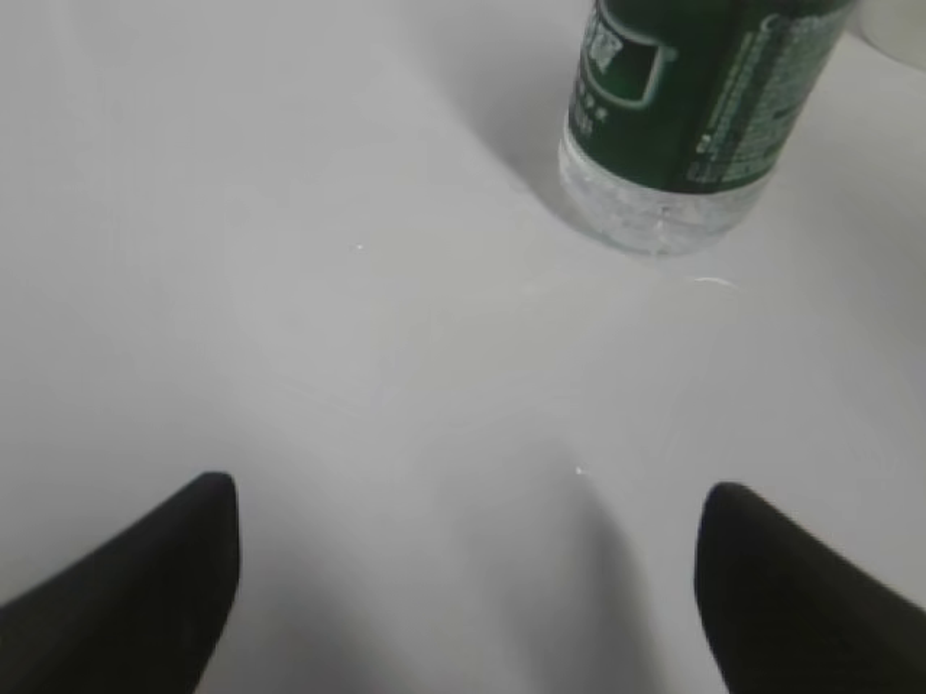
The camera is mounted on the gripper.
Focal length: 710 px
Looking down the gripper's axis, how far ahead of the tips is the bottle seen at [692, 90] in centimeters? Answer: 4.8 cm
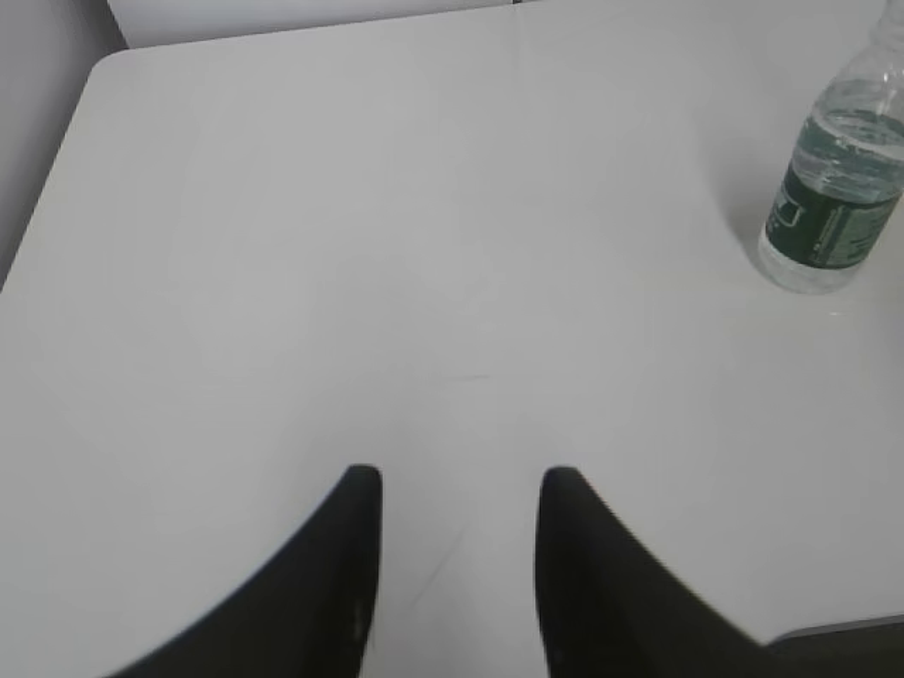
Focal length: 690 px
Looking down the gripper's axis, how far ahead of the tips is the bottle in centimeters? Answer: 27.0 cm
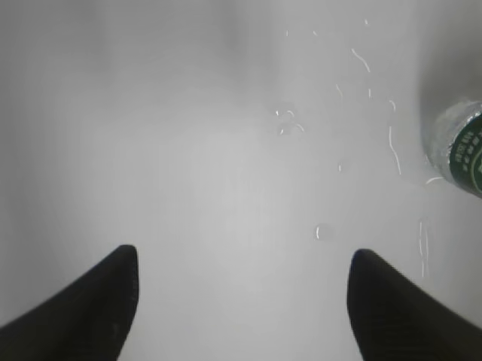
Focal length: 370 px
Looking down the gripper's axis, how far ahead of the tips is the bottle in centimeters? Answer: 10.8 cm
